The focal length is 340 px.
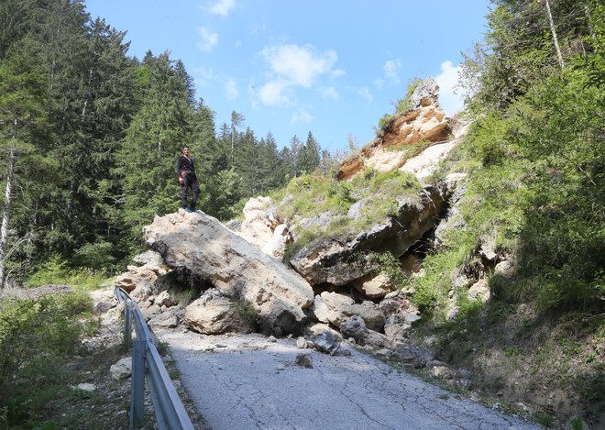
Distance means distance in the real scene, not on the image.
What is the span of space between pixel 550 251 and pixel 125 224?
23.0m

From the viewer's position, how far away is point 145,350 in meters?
2.79

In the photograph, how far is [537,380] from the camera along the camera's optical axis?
224 inches

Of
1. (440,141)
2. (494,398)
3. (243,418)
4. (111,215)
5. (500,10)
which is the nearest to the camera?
(243,418)

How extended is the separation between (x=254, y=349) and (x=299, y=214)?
27.9ft

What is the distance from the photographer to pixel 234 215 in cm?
3256

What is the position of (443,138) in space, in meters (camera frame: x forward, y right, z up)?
(17.12, 7.05, 3.81)

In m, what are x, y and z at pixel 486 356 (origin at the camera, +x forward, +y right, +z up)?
(6.90, 3.71, -2.85)

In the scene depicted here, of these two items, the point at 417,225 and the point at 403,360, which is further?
the point at 417,225

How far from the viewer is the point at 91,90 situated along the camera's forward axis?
2733cm

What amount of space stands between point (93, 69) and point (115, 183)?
1085 centimetres

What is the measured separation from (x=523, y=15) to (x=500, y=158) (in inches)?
274

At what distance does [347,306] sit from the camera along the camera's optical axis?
395 inches

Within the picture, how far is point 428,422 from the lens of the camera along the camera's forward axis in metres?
4.05

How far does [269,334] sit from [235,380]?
397cm

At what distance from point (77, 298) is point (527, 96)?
15.9 metres

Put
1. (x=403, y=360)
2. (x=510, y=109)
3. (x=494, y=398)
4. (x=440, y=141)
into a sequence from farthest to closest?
1. (x=440, y=141)
2. (x=510, y=109)
3. (x=403, y=360)
4. (x=494, y=398)

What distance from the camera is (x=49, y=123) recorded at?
1716 cm

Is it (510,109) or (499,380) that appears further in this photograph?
(510,109)

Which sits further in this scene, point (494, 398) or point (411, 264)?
point (411, 264)

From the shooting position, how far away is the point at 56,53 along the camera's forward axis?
26.3m

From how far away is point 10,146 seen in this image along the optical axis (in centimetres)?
1493

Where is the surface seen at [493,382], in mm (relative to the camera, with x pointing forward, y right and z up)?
(6266, 3504, -3075)
